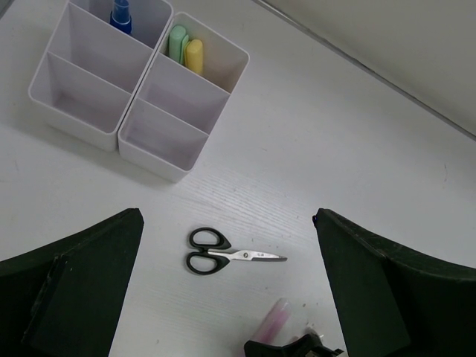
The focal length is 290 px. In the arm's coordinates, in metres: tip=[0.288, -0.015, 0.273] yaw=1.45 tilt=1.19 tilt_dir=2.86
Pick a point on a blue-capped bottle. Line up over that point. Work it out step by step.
Blue-capped bottle: at (121, 20)
Spot straight below the gripper: (160, 244)
Gap right in the picture ~ -0.074 m
Gap up in the picture ~ 0.227 m
Picture right, in the arm's axes = (cos(yaw), sin(yaw)) = (cos(1.45), sin(1.45)) = (0.121, 0.993)
Picture up, in the arm's axes = (-sin(yaw), cos(yaw)) = (-0.993, 0.121)
Move = gap right * picture right + gap up * picture up = -0.074 * (0.121, 0.993) + 0.227 * (-0.993, 0.121) = (-0.234, -0.046) m
Goal = tip + move = (0.288, -0.015) + (-0.234, -0.046) = (0.054, -0.061) m
Distance to move = sqrt((-0.234)**2 + (-0.046)**2) = 0.238 m
Lined up before the move (within 0.02 m)? 0.238 >= 0.02, so no
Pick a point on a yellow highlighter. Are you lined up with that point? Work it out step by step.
Yellow highlighter: at (194, 50)
Spot straight below the gripper: (160, 244)
Gap right in the picture ~ 0.007 m
Gap up in the picture ~ 0.214 m
Picture right, in the arm's axes = (cos(yaw), sin(yaw)) = (cos(1.45), sin(1.45)) = (0.121, 0.993)
Picture up, in the arm's axes = (-sin(yaw), cos(yaw)) = (-0.993, 0.121)
Move = gap right * picture right + gap up * picture up = 0.007 * (0.121, 0.993) + 0.214 * (-0.993, 0.121) = (-0.212, 0.033) m
Goal = tip + move = (0.288, -0.015) + (-0.212, 0.033) = (0.076, 0.018) m
Distance to move = sqrt((-0.212)**2 + 0.033**2) = 0.215 m
Lined up (within 0.02 m)? 0.215 >= 0.02, so no
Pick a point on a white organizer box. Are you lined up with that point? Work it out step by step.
White organizer box: at (79, 74)
Spot straight below the gripper: (160, 244)
Gap right in the picture ~ -0.110 m
Gap up in the picture ~ 0.174 m
Picture right, in the arm's axes = (cos(yaw), sin(yaw)) = (cos(1.45), sin(1.45)) = (0.121, 0.993)
Picture up, in the arm's axes = (-sin(yaw), cos(yaw)) = (-0.993, 0.121)
Move = gap right * picture right + gap up * picture up = -0.110 * (0.121, 0.993) + 0.174 * (-0.993, 0.121) = (-0.186, -0.088) m
Goal = tip + move = (0.288, -0.015) + (-0.186, -0.088) = (0.102, -0.103) m
Distance to move = sqrt((-0.186)**2 + (-0.088)**2) = 0.206 m
Lined up (within 0.02 m)? 0.206 >= 0.02, so no
